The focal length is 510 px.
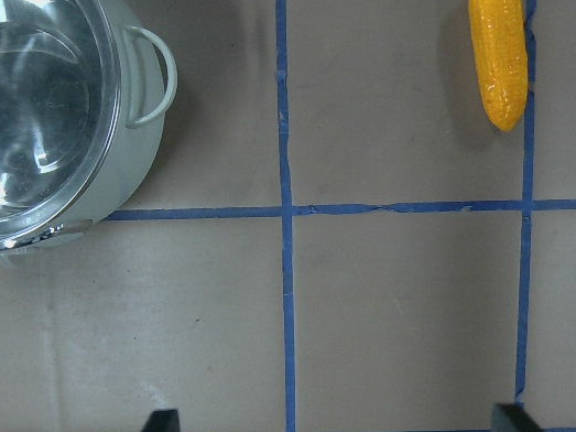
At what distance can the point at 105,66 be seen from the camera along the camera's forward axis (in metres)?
0.37

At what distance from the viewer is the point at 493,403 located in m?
0.52

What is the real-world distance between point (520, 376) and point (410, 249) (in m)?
0.17

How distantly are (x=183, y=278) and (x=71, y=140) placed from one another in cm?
16.7

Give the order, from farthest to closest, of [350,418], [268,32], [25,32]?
[350,418]
[268,32]
[25,32]

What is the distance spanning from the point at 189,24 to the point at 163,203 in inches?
6.81

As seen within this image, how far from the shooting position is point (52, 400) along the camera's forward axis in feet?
1.74

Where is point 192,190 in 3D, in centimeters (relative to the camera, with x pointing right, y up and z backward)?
(-9.5, 2.5, -50.7)

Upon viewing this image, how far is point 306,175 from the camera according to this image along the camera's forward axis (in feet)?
1.65

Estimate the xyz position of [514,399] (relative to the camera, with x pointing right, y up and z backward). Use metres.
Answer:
(0.234, -0.189, -0.515)

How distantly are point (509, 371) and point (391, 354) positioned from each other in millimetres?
122

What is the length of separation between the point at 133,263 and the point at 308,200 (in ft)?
0.62

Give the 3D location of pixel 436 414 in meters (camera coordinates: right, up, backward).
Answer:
(0.154, -0.206, -0.519)

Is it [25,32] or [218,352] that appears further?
[218,352]

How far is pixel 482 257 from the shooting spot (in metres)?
0.50

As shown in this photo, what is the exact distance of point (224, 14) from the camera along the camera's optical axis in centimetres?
49.0

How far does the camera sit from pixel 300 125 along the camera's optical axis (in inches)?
19.57

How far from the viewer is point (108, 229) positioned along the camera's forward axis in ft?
1.68

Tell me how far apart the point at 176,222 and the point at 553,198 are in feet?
1.22

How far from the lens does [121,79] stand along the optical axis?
0.37 m

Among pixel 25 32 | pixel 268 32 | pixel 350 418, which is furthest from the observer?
pixel 350 418

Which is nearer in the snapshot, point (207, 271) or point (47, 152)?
point (47, 152)

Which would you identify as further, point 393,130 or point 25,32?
point 393,130
